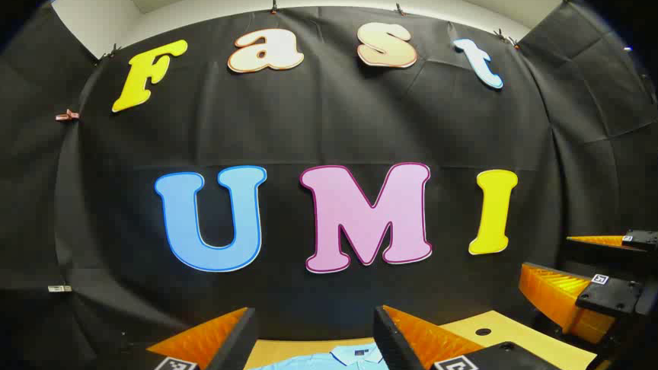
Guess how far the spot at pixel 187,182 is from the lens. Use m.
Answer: 0.584 m
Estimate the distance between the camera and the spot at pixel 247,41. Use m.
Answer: 0.674 m
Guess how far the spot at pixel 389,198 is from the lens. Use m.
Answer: 0.626 m
